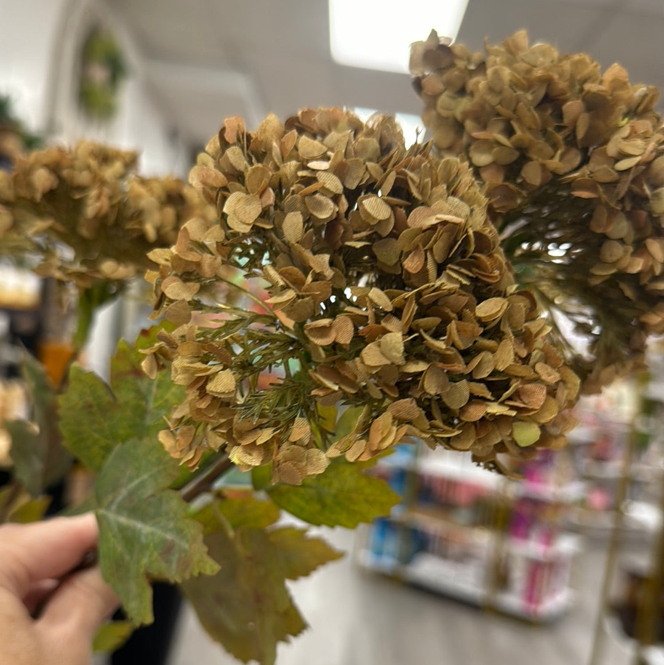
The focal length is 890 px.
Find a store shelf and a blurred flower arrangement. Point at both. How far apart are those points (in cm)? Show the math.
Store shelf: at (465, 588), depth ≈ 407.7 cm
Blurred flower arrangement: at (100, 74), depth ≈ 360.6 cm
Difference in the image plane ≈ 269.9 cm
Depth difference = 407.7 - 360.6 = 47.1 cm
Straight-line distance = √(difference in the image plane² + depth difference²) = √(269.9² + 47.1²) = 274.0 cm
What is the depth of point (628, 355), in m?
1.275
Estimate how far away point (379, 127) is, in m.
1.225
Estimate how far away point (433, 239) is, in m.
1.173
